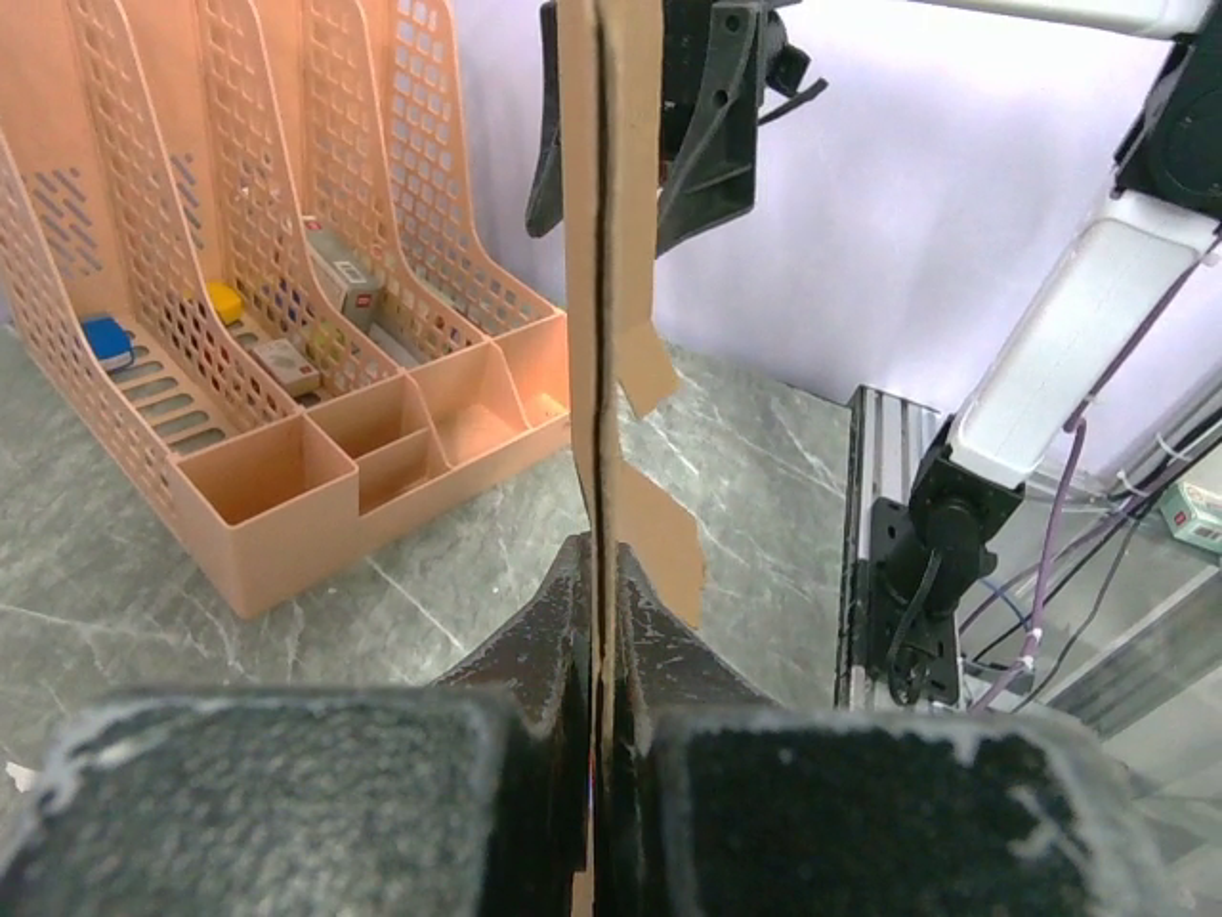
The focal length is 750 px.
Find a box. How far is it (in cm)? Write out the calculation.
Pixel: (1190, 507)
Opposite edges: (1190, 484), (1190, 543)
Size in pixels = 543 − 484 = 59 px
Actual size ≈ 6.2 cm
Distance from the camera = focal length × actual size ÷ size in pixels = 750 × 6.2 ÷ 59 = 78.8 cm
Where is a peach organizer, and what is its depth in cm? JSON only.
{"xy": [222, 170], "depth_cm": 59.5}
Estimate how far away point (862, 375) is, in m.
0.83
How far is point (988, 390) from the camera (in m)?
0.49
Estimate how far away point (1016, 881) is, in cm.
3.0
